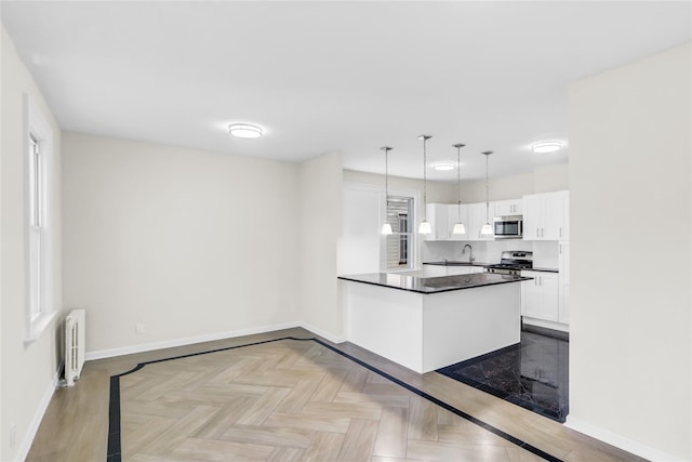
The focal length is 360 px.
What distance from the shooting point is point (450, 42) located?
214 centimetres

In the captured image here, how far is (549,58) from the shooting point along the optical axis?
2330 millimetres

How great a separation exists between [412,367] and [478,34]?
3.13 metres

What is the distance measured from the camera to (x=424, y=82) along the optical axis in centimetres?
271

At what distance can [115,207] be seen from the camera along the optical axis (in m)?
4.21

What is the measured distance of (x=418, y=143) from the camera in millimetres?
4445

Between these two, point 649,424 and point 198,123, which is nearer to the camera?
point 649,424

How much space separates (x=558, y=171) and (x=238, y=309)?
534 centimetres

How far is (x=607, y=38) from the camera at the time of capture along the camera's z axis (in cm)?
208

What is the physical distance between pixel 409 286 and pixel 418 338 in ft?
1.80

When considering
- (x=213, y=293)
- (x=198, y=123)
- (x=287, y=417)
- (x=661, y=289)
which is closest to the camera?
(x=661, y=289)

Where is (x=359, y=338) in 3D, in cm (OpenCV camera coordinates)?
(18, 139, 463)

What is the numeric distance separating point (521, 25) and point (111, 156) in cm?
434

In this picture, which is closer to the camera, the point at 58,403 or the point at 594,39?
the point at 594,39

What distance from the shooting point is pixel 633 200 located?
92.0 inches

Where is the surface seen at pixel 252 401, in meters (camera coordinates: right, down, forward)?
(-0.81, 1.48, 3.09)

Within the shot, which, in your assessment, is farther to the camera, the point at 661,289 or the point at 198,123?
the point at 198,123

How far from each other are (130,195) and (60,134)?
2.95 feet

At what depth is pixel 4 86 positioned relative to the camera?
2029 millimetres

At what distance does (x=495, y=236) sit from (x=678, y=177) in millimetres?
4316

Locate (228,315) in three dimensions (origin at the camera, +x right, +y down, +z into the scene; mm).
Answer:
(-1644, 1182, 5000)

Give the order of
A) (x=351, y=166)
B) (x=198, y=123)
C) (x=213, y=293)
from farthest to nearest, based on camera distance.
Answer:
(x=351, y=166), (x=213, y=293), (x=198, y=123)

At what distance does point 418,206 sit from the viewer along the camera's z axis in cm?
724
